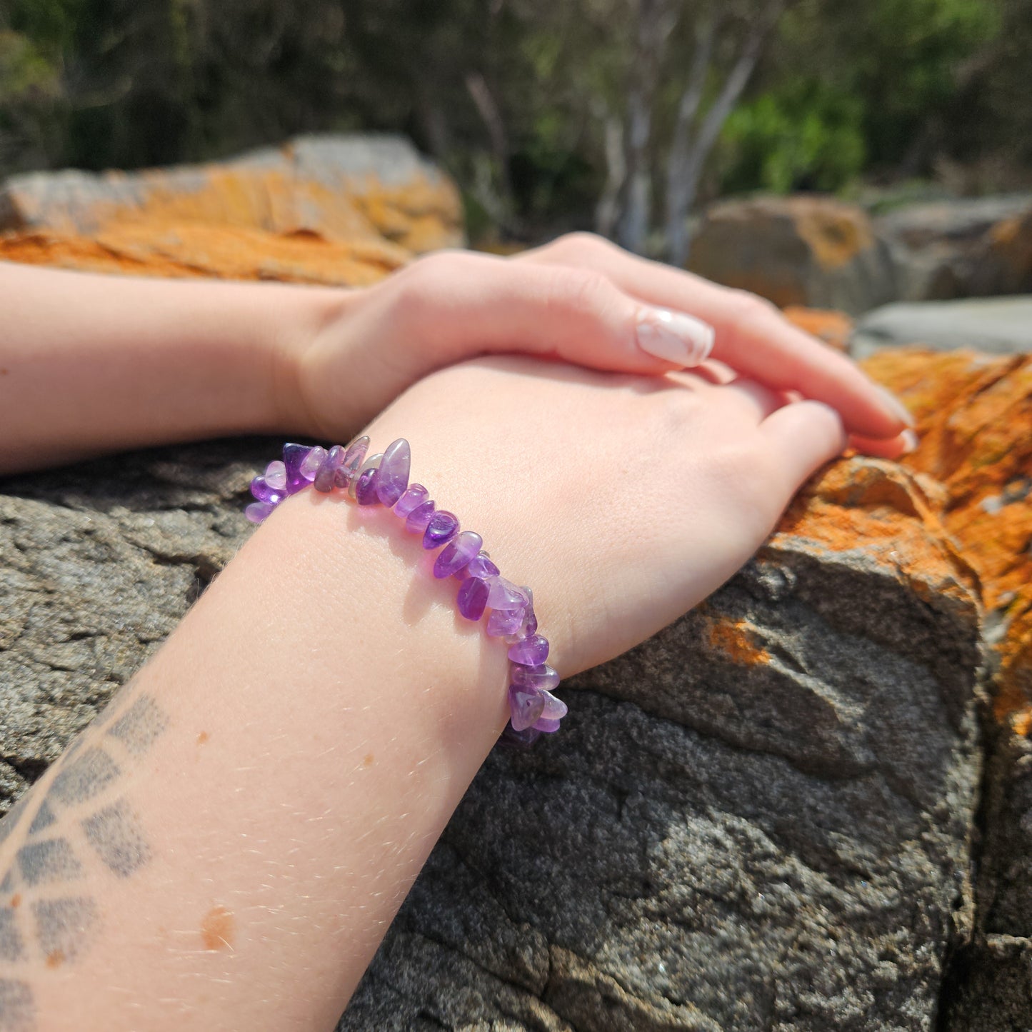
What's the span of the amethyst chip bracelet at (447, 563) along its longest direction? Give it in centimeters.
~6.3cm
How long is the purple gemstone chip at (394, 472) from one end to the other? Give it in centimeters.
~1.2cm
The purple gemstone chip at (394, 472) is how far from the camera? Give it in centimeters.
~16.3cm
